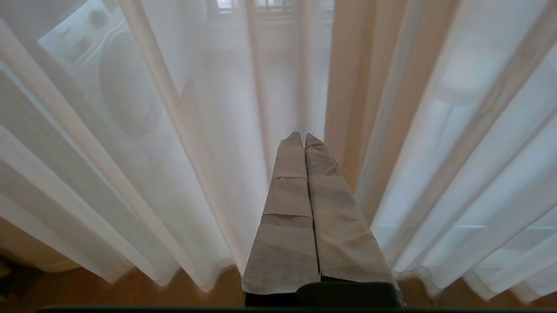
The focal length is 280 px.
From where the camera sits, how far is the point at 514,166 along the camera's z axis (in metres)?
0.629

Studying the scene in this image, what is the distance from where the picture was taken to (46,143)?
682 millimetres

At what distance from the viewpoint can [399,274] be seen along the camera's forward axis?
1.089m

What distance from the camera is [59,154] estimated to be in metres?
0.711

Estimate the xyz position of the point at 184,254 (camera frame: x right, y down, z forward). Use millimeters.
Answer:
(-315, 317, 944)

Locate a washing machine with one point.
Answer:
(117, 78)

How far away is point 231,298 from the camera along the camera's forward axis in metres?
1.095

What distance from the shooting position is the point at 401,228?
77.7 centimetres

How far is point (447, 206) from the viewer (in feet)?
2.458

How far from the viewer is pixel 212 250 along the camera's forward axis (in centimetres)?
103.9

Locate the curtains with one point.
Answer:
[130, 151]
